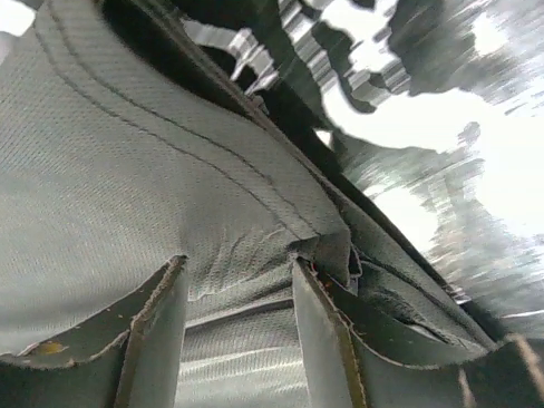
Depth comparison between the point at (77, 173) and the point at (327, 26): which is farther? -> the point at (77, 173)
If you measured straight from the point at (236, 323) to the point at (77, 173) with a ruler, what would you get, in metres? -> 0.085 metres
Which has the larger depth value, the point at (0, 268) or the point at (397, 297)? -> the point at (0, 268)
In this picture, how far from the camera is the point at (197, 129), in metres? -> 0.110 metres
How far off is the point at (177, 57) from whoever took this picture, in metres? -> 0.096 metres
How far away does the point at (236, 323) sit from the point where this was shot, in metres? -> 0.172 metres
